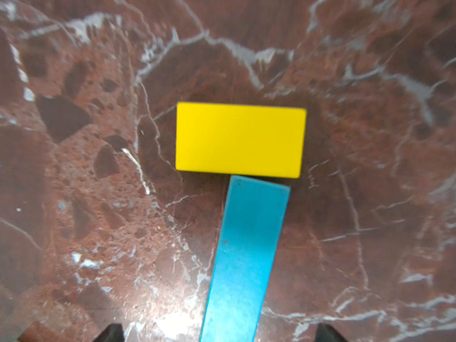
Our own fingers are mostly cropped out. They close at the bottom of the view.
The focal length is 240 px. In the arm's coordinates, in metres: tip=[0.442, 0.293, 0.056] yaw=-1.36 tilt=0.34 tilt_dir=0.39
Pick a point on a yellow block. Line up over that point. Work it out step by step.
Yellow block: at (231, 139)
Spot straight below the gripper: (223, 291)
Offset right in the picture: about 0.003 m
Offset up in the picture: about 0.073 m
Picture right, in the arm's axes = (cos(yaw), sin(yaw)) = (cos(-1.36), sin(-1.36)) = (0.209, -0.978)
Picture up, in the arm's axes = (-sin(yaw), cos(yaw)) = (0.978, 0.209)
Move = offset right * picture right + offset up * picture up = 0.003 * (0.209, -0.978) + 0.073 * (0.978, 0.209) = (0.072, 0.012) m
New position = tip + move = (0.442, 0.293) + (0.072, 0.012) = (0.514, 0.305) m
Distance to move = sqrt(0.072^2 + 0.012^2) = 0.073 m
Lined up before moving (within 0.02 m)? 0.073 >= 0.02, so no
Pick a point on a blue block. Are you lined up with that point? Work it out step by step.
Blue block: at (257, 198)
Spot straight below the gripper: (223, 291)
Offset right in the picture: about 0.016 m
Offset up in the picture: about 0.047 m
Picture right, in the arm's axes = (cos(yaw), sin(yaw)) = (cos(-1.36), sin(-1.36)) = (0.209, -0.978)
Picture up, in the arm's axes = (-sin(yaw), cos(yaw)) = (0.978, 0.209)
Move = offset right * picture right + offset up * picture up = 0.016 * (0.209, -0.978) + 0.047 * (0.978, 0.209) = (0.049, -0.006) m
New position = tip + move = (0.442, 0.293) + (0.049, -0.006) = (0.491, 0.287) m
Distance to move = sqrt(0.049^2 + (-0.006)^2) = 0.049 m
Lined up (within 0.02 m)? 0.049 >= 0.02, so no
